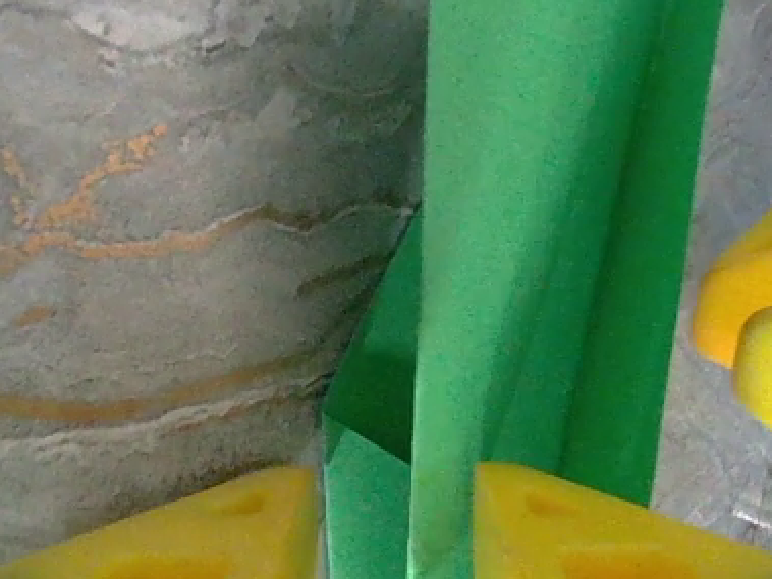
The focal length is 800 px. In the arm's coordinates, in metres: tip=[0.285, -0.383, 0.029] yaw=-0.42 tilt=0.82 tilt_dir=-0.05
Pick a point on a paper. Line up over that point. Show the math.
Paper: pixel (553, 168)
Where the gripper would land: (392, 510)
Gap right in the picture: about 0.019 m
Gap up in the picture: about 0.039 m
Picture right, in the arm's axes = (cos(yaw), sin(yaw)) = (cos(-0.42), sin(-0.42)) = (0.913, -0.408)
Picture up, in the arm's axes = (-sin(yaw), cos(yaw)) = (0.408, 0.913)
Move = gap right * picture right + gap up * picture up = 0.019 * (0.913, -0.408) + 0.039 * (0.408, 0.913) = (0.033, 0.028) m
Goal = tip + move = (0.285, -0.383) + (0.033, 0.028) = (0.318, -0.355) m
Distance to move = sqrt(0.033^2 + 0.028^2) = 0.043 m
Lined up before moving (within 0.02 m)? 0.043 >= 0.02, so no
